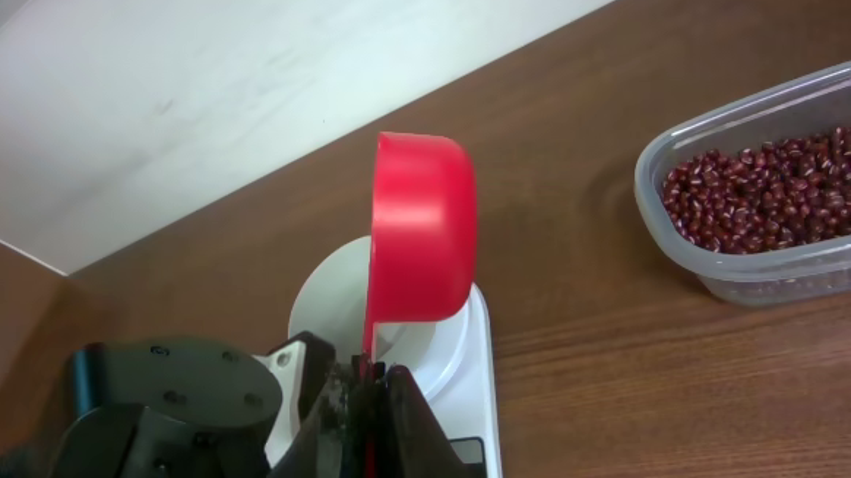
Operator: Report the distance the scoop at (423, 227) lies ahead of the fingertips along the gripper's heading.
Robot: 0.023 metres.
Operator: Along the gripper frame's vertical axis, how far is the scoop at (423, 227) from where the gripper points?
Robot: Up by 0.025 metres.
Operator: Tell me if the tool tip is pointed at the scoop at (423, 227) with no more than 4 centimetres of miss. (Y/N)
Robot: Y.
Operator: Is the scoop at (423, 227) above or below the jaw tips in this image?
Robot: Above.
